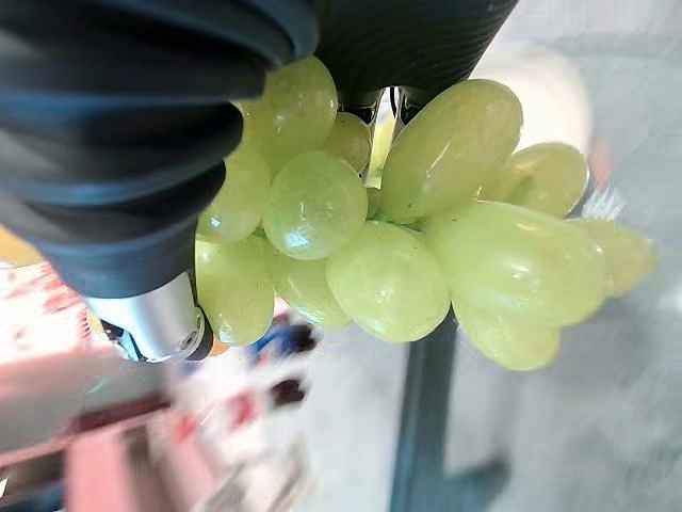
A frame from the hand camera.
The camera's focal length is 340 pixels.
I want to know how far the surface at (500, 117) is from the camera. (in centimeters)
8.3 centimeters
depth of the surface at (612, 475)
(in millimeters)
319 millimeters
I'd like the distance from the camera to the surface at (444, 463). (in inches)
18.1 inches
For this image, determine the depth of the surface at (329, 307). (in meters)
0.106 meters
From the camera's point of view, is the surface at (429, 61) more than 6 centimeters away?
yes
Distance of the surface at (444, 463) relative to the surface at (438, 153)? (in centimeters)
48.6 centimeters
